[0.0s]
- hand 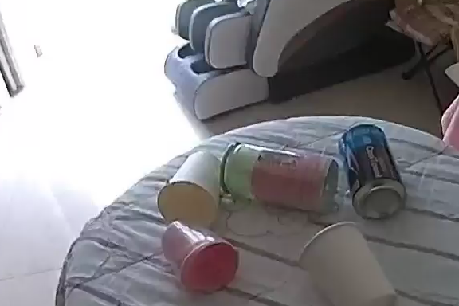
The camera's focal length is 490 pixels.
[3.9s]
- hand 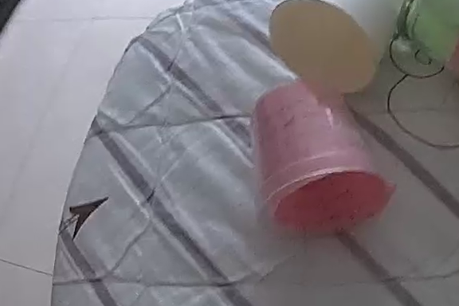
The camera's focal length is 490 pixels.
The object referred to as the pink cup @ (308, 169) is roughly 8.6 cm long.
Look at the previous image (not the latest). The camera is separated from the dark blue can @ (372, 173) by 56.1 cm.
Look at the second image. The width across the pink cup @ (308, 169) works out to 5.5 cm.
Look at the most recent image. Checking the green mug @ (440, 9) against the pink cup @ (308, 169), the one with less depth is the pink cup.
